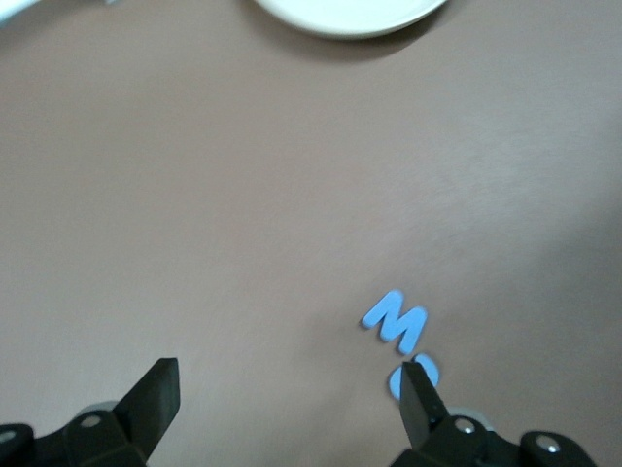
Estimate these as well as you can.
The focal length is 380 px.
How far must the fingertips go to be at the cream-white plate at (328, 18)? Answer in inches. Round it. Approximately 11 inches.
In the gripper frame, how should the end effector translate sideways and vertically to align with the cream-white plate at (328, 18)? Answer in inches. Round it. 1 inch right and 9 inches up.
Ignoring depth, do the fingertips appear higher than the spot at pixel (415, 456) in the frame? Yes.
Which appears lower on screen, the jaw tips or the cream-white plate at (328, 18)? The jaw tips are lower in the shot.
